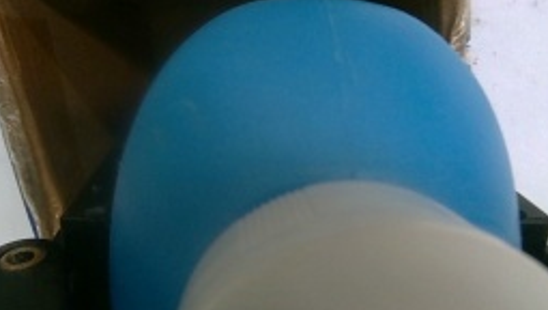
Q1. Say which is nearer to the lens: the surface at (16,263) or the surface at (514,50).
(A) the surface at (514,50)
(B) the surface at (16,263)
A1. B

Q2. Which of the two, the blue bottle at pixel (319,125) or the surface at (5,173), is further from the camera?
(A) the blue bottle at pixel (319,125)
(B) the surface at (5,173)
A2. B

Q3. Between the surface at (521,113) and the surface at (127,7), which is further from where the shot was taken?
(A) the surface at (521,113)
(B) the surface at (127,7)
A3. A

